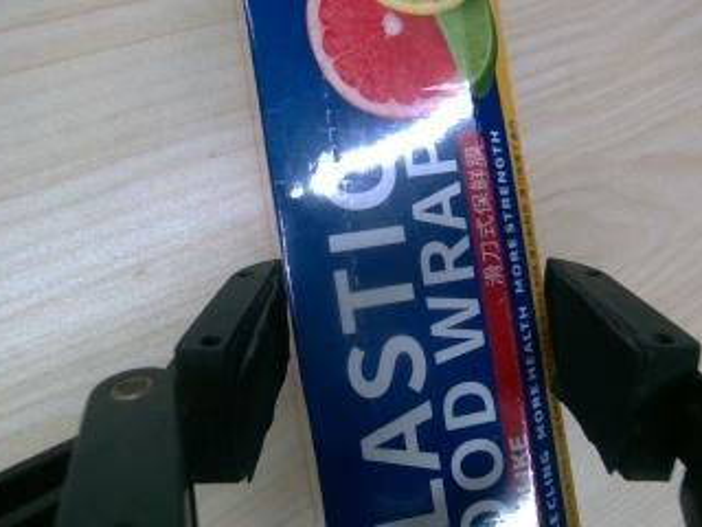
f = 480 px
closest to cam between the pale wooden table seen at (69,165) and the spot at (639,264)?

The pale wooden table seen at (69,165)

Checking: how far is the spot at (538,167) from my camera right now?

6.0 inches

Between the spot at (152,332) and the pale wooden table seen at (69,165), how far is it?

1.9 inches

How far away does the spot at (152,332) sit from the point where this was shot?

5.0 inches

